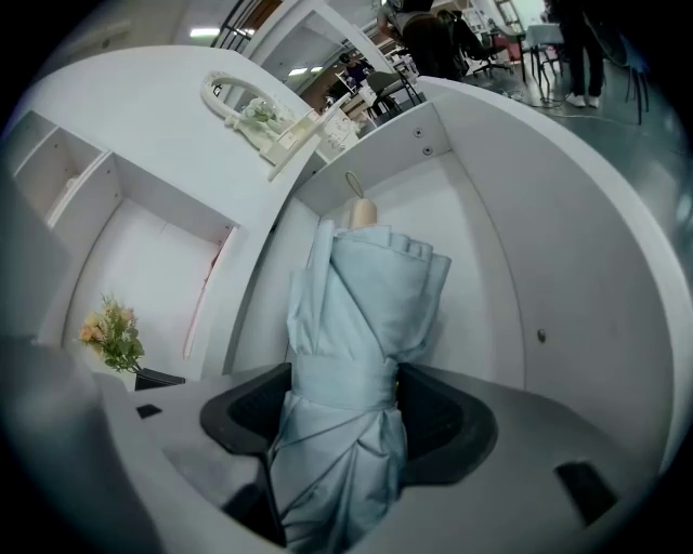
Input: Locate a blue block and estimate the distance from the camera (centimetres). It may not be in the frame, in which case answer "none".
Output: none
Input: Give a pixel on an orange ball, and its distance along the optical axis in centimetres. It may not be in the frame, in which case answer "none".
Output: none
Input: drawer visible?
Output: Yes.
